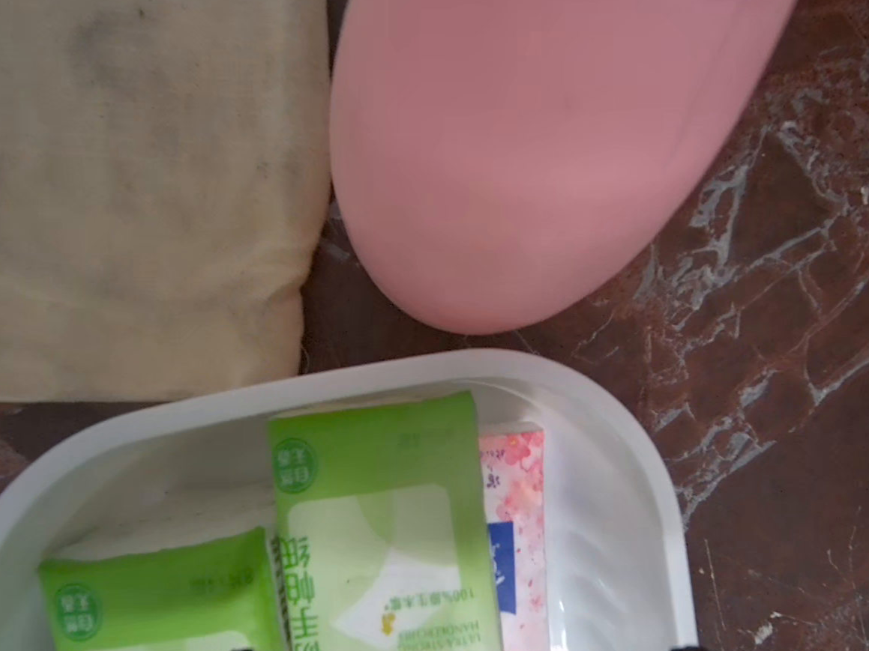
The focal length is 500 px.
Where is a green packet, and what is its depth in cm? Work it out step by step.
Location: (382, 551)
Edges: (281, 572), (490, 547)
Span in pixels = √((490 − 281)² + (572 − 547)²) = 210 px
Physical span ≈ 5.1 cm
Depth = focal length × physical span / span in pixels = 500 × 5.1 / 210 = 12.1 cm
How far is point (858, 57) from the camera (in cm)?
19.0
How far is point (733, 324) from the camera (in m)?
0.19
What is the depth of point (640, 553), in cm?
13.0
